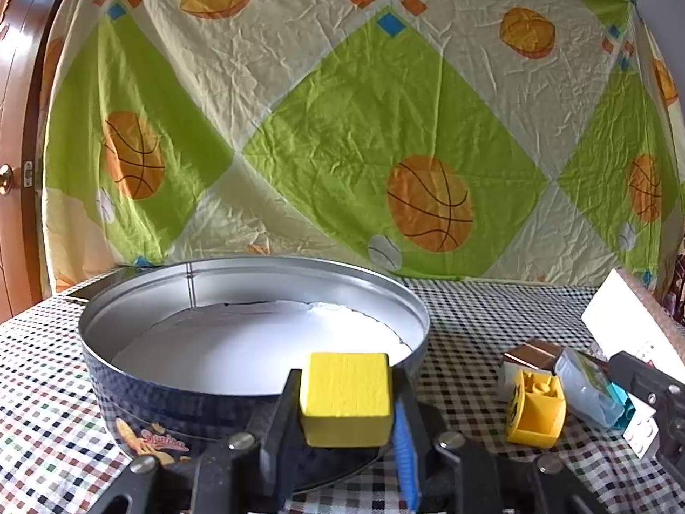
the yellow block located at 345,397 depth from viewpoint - 100 millimeters.
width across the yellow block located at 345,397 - 29 millimeters.
